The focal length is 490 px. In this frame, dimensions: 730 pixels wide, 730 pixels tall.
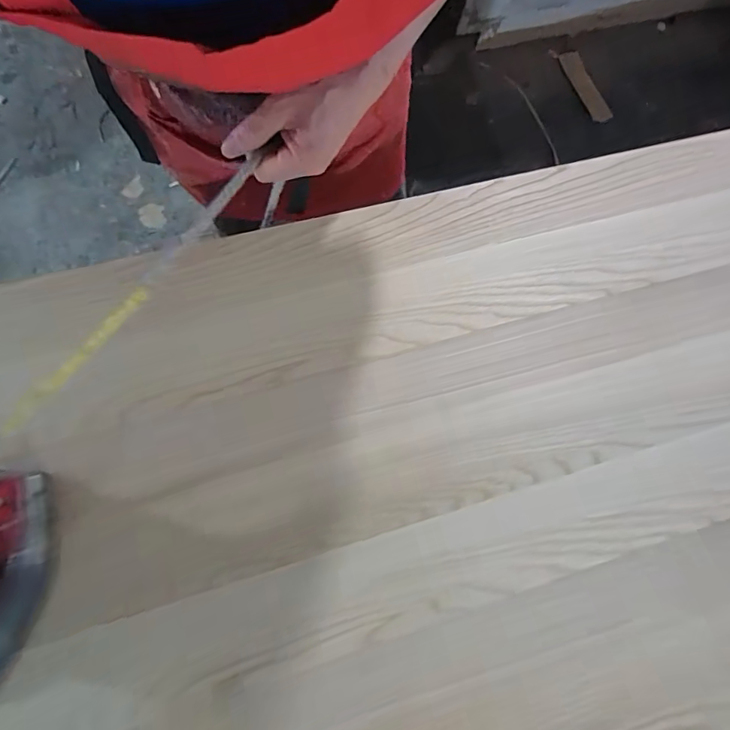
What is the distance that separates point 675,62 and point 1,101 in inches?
81.37

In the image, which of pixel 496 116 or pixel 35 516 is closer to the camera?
pixel 35 516

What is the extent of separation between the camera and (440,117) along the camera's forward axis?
57.16 inches

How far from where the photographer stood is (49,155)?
132.6 centimetres

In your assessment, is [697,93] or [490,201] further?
[697,93]

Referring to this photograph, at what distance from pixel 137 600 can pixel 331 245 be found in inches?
18.36

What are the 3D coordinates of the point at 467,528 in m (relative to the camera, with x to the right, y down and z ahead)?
(0.117, 0.174, 0.580)

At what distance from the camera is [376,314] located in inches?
23.81

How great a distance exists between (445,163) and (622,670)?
4.333ft

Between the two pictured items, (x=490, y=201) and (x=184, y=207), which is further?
(x=184, y=207)

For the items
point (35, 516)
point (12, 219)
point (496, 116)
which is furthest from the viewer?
point (496, 116)

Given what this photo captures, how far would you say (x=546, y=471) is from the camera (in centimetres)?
59.8

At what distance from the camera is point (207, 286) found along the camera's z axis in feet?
2.32

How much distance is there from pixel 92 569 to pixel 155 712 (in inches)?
6.25

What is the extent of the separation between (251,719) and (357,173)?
674 mm

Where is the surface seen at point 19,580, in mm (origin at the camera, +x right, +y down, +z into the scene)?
(-348, 207, 561)

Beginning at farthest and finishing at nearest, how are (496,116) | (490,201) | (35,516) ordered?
(496,116) > (490,201) > (35,516)

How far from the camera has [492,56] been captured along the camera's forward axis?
4.644ft

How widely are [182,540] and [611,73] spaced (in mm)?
1738

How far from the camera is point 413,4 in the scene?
0.31 m

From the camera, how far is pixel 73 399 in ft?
2.01

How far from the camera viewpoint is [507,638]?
67.6 centimetres

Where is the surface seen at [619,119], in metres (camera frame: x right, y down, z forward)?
(0.826, -0.800, 1.411)
